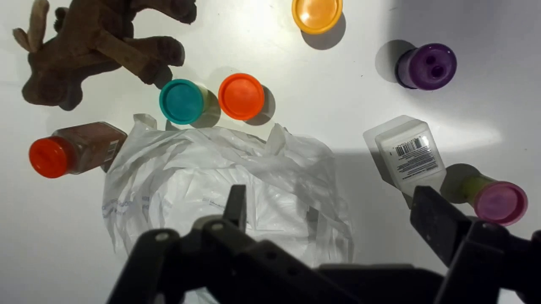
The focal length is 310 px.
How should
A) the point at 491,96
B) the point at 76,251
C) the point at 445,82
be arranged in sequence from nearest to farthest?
the point at 445,82, the point at 491,96, the point at 76,251

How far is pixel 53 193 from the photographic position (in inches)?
18.22

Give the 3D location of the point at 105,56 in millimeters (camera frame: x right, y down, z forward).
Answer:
(-194, -114, 362)

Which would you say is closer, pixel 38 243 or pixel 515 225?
pixel 515 225

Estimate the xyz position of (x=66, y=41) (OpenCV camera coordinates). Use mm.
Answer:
(-226, -124, 342)

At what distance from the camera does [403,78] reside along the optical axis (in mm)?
342

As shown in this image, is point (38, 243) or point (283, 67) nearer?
point (283, 67)

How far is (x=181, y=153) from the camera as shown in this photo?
41.1cm

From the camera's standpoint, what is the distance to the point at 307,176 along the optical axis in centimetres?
40.1

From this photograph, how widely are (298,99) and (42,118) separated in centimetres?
35.8

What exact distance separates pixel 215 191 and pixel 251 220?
0.063 metres

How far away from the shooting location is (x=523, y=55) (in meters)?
0.343

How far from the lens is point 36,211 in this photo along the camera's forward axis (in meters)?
0.475

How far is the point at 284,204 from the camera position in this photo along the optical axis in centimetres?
41.1

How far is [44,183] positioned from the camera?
1.512 ft

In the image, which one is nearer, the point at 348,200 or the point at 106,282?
the point at 348,200

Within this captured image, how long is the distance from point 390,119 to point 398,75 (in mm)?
53

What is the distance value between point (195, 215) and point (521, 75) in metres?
0.432

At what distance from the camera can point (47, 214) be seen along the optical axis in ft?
1.554

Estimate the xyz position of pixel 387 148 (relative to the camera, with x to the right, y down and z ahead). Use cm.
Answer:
(13.3, -0.6, 35.6)

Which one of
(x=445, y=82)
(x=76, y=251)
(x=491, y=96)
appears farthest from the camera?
(x=76, y=251)

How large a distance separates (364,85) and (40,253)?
0.551 metres

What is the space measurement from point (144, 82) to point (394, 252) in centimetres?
38.7
